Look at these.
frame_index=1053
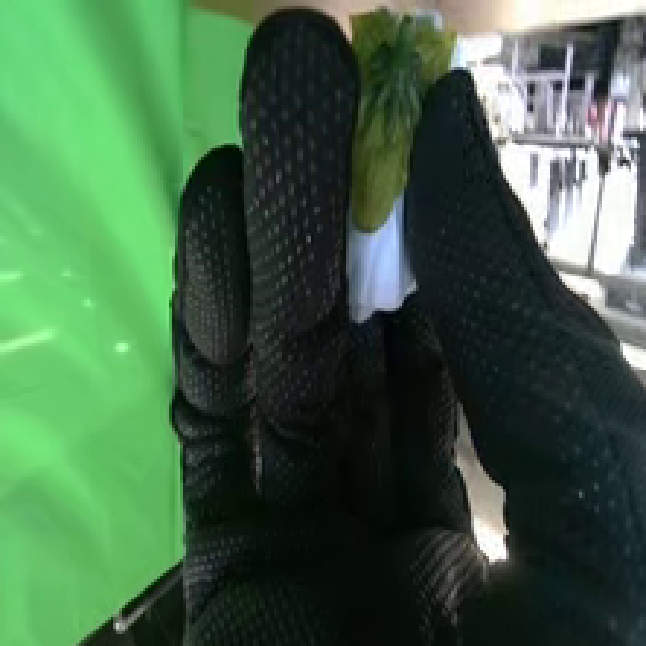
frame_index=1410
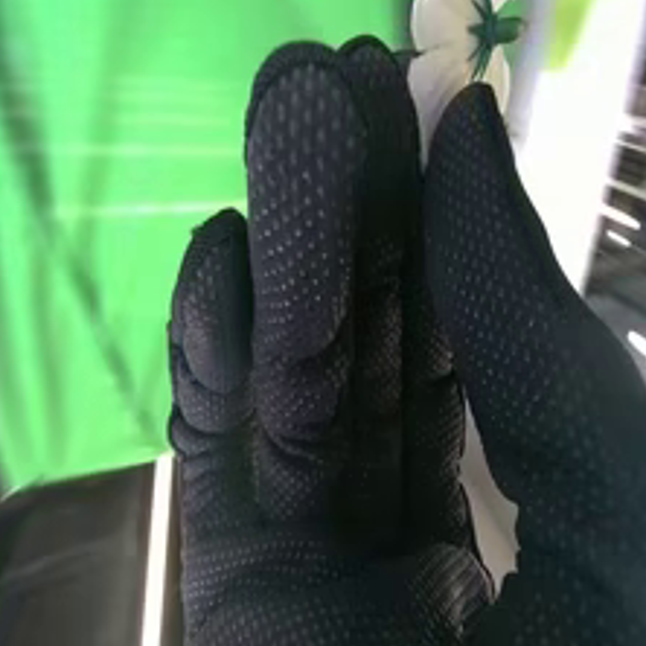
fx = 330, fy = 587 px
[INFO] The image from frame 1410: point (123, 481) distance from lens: 213.8 centimeters
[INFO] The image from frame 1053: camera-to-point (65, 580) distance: 101.1 centimeters
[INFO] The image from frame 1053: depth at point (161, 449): 117.3 centimeters
